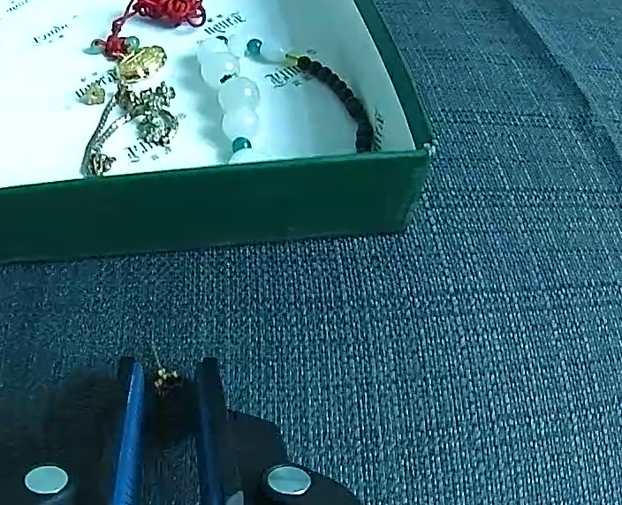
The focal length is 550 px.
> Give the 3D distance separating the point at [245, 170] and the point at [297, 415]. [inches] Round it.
2 in.
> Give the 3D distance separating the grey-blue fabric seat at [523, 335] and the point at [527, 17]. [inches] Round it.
7 in.
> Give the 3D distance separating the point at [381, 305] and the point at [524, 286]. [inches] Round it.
2 in.
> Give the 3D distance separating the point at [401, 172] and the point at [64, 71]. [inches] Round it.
6 in.
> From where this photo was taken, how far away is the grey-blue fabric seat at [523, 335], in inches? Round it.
6 in.
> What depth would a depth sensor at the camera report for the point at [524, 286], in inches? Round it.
6 in.
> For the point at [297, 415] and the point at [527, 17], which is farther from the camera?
The point at [527, 17].
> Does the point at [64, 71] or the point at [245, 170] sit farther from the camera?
The point at [64, 71].
